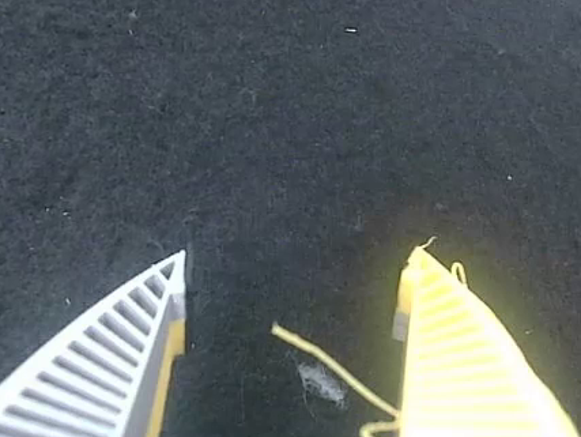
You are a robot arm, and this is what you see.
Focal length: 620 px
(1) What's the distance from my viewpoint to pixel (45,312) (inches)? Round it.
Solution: 6in, roughly.
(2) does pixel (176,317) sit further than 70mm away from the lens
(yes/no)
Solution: yes
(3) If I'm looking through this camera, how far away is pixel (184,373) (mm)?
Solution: Depth: 165mm.
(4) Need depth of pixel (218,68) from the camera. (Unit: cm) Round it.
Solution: Depth: 19cm.
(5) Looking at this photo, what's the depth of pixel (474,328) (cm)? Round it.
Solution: 12cm, roughly.
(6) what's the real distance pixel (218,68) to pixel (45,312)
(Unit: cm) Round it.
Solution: About 9cm apart.
